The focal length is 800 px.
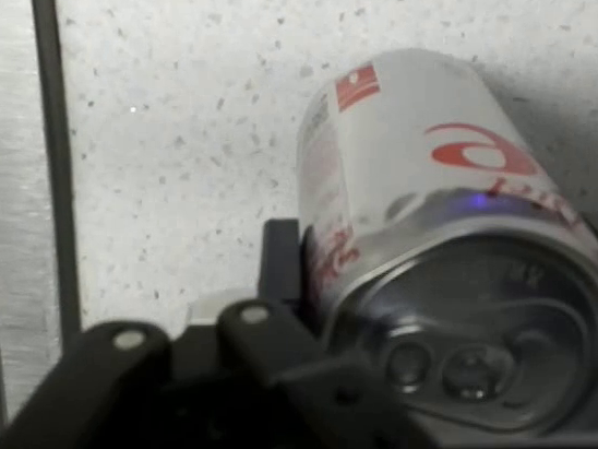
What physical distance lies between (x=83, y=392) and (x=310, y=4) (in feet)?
0.501

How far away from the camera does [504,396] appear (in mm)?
144

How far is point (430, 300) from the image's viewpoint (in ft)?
0.447

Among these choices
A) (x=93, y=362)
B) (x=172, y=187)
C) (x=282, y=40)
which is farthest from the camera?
(x=172, y=187)

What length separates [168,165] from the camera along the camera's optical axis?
0.250 metres

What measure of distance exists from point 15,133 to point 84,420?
0.555 feet

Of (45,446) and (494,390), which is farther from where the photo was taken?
(494,390)

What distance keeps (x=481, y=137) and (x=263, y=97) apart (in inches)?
3.70

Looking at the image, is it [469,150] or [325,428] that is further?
[469,150]

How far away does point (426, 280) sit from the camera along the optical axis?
135 millimetres

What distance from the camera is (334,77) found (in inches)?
9.26

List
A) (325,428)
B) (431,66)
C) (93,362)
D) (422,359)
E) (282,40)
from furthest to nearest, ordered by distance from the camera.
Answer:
(282,40) > (431,66) > (422,359) > (93,362) > (325,428)

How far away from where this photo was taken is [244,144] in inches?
9.66

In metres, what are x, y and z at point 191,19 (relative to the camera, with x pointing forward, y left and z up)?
(0.233, 0.032, 0.061)

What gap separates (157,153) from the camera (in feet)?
0.818

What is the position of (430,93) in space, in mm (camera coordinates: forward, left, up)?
(184, -31, 31)

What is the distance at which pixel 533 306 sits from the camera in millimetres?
136

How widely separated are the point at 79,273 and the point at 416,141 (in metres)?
0.148

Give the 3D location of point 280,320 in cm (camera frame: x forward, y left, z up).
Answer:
(12.2, 0.3, -1.4)

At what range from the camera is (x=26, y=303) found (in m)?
0.269

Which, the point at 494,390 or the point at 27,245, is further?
the point at 27,245

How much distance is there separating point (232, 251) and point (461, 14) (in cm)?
10.2

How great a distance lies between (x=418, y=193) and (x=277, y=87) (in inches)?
4.15
